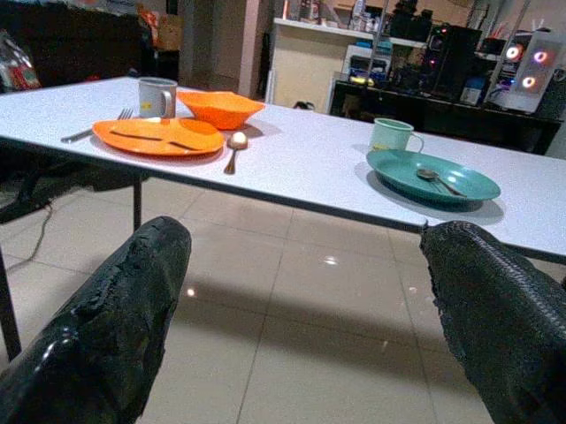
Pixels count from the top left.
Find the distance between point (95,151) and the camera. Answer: 52.7 cm
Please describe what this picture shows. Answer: The picture shows a white table set with an orange plate and bowl, a green plate, two mugs and some cutlery, seen between two dark gripper fingers, with shelves and computer equipment in the background.
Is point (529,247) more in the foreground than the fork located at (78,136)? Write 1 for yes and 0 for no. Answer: 1
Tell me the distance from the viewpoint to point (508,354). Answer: 6.7 cm
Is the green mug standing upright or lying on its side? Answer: The green mug is standing upright.
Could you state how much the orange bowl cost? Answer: The price of the orange bowl cannot be determined from the photo.
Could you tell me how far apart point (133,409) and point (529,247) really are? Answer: 52.0 cm
